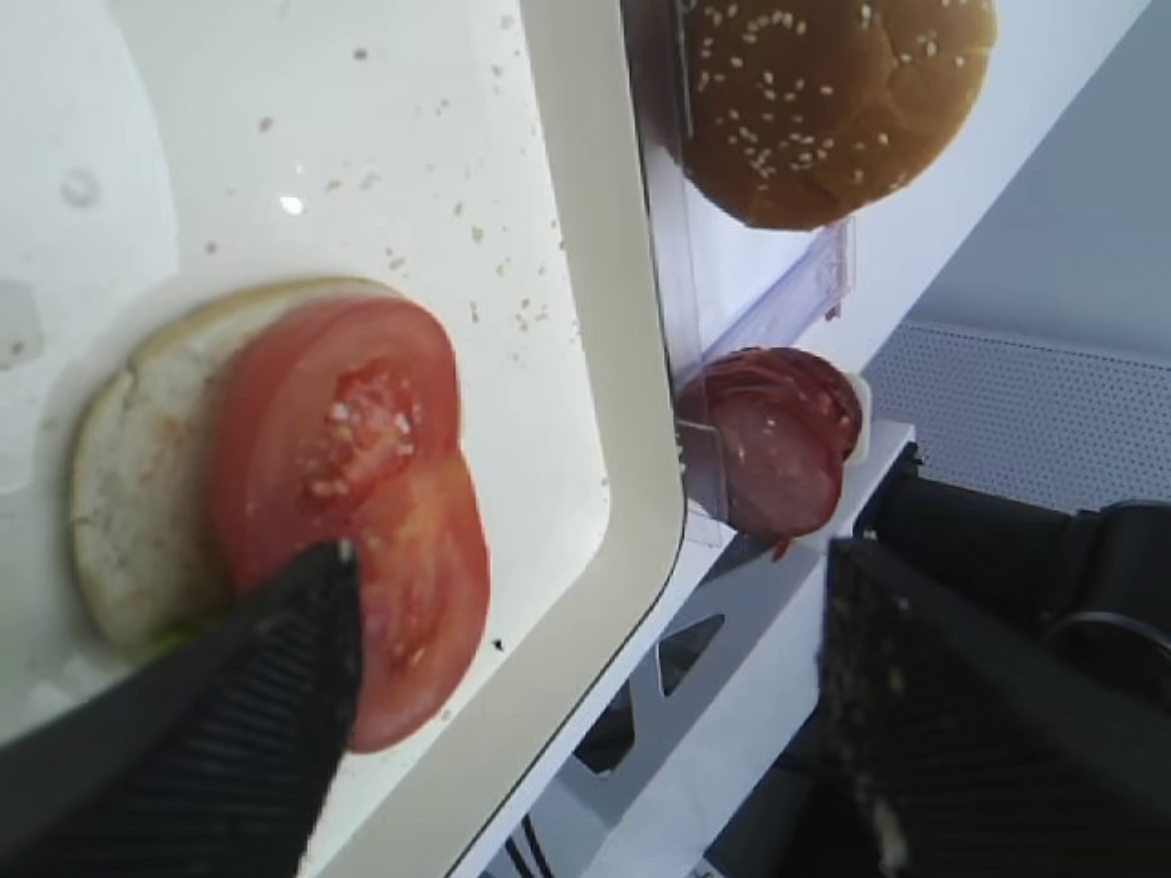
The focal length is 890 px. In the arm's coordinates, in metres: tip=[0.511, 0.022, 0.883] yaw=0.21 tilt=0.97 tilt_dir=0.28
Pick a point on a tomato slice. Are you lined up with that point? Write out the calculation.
Tomato slice: pixel (346, 494)
Spot straight below the gripper: (285, 494)
Offset right in the image ≈ 0.013 m
Offset up in the image ≈ -0.005 m
Image right, in the arm's axes = (cos(yaw), sin(yaw)) = (cos(0.21), sin(0.21)) = (0.978, 0.208)
Image up, in the arm's axes = (-sin(yaw), cos(yaw)) = (-0.208, 0.978)
Move = offset right × image right + offset up × image up = 0.013 × (0.978, 0.208) + (-0.005) × (-0.208, 0.978) = (0.014, -0.002) m
Goal = tip + move = (0.511, 0.022) + (0.014, -0.002) = (0.525, 0.020) m
Length of the move = √(0.014² + (-0.002)²) = 0.014 m
Lined up (within 0.02 m)? 0.014 < 0.02, so yes
